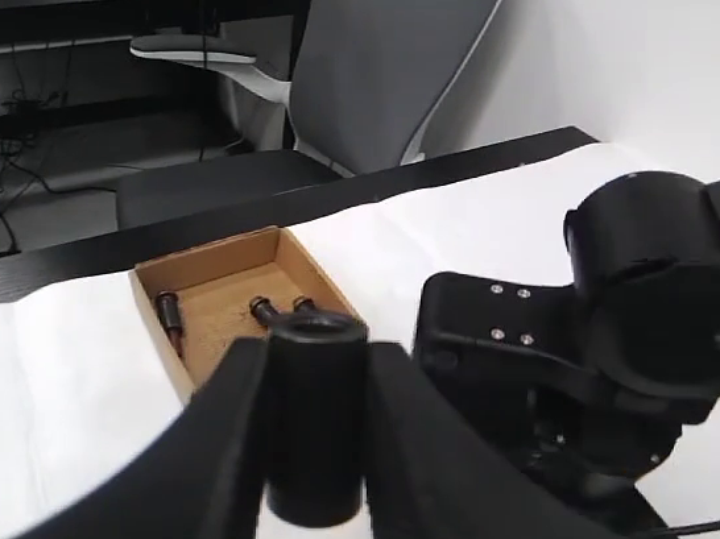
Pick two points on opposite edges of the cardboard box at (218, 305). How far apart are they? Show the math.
Physical size ≈ 16.0 cm
Opposite edges: (153, 337), (313, 259)
Size in pixels = √((313 - 153)² + (337 - 259)²) = 178 px
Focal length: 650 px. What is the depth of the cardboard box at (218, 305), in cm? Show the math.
Depth = focal length · physical size / size in pixels = 650 · 16.0 / 178 = 58.4 cm
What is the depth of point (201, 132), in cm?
227.4
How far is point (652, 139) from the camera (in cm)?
87.1
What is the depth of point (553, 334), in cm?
28.0
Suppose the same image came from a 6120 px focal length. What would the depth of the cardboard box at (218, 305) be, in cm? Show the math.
Depth = focal length · physical size / size in pixels = 6120 · 16.0 / 178 = 550.1 cm
